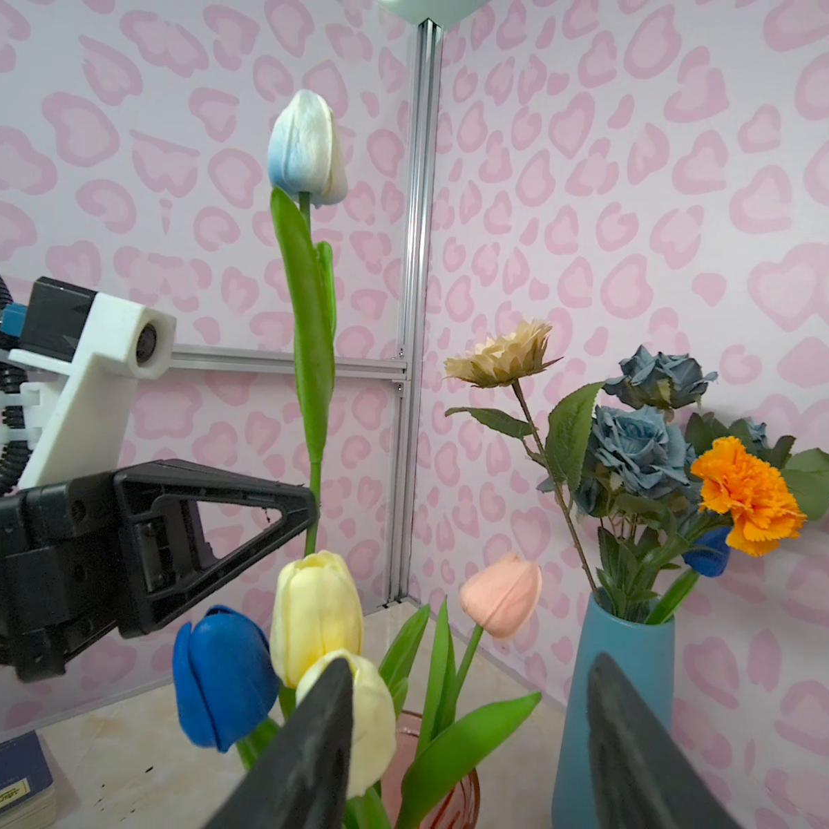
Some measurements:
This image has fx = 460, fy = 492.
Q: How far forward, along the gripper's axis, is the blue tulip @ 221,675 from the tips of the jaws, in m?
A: 0.046m.
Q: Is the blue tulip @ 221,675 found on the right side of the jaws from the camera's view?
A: Nope.
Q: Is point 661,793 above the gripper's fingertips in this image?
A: Nope.
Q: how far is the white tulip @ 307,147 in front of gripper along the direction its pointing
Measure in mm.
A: 162mm.
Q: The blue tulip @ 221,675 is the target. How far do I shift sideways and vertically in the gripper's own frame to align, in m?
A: Left: 0.085m, then down: 0.062m.
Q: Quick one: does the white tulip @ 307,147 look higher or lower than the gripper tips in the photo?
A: Higher.
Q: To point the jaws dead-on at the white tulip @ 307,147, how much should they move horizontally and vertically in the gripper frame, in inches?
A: Left: 2.6in, then up: 3.7in.
